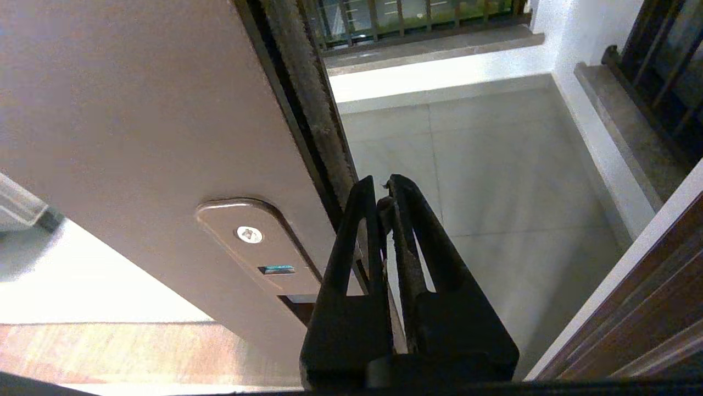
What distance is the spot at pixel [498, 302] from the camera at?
50.1 in
